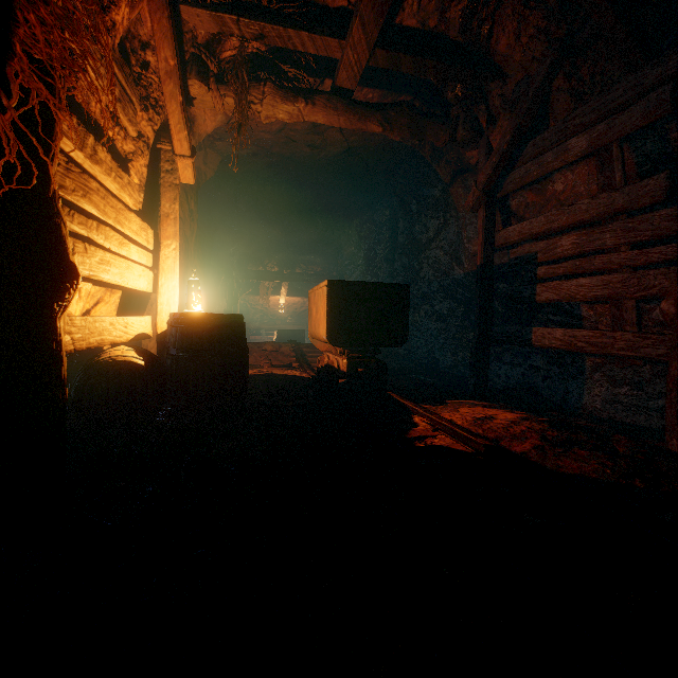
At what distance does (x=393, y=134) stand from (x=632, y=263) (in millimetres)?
3326

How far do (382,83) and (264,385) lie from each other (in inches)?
187

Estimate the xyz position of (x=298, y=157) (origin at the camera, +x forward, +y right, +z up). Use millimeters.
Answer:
(7340, -883, 3934)

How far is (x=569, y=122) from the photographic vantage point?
3670mm

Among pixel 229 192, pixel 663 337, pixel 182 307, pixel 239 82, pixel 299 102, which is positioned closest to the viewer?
pixel 663 337

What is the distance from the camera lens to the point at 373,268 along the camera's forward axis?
1070 cm

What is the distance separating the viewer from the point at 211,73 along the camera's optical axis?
395cm

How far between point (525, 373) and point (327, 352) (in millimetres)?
3106

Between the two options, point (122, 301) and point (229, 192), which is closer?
point (122, 301)

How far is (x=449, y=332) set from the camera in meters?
7.11

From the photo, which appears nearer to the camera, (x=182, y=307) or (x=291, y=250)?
(x=182, y=307)

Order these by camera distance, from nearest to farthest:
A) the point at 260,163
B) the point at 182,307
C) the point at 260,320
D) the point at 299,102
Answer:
1. the point at 299,102
2. the point at 182,307
3. the point at 260,163
4. the point at 260,320

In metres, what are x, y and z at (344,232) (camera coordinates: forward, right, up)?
(11.84, 0.20, 3.72)

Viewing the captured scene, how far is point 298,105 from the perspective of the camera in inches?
168

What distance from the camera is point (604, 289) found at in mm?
3287

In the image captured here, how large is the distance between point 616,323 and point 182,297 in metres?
6.93

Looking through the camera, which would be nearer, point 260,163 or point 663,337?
point 663,337

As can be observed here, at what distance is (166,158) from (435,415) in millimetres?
4087

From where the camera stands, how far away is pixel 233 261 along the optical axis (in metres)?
13.0

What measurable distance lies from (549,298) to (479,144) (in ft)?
8.49

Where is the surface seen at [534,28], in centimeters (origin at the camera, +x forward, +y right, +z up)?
(349, 201, 320)

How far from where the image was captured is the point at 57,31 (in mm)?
1281

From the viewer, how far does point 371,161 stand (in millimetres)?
7406
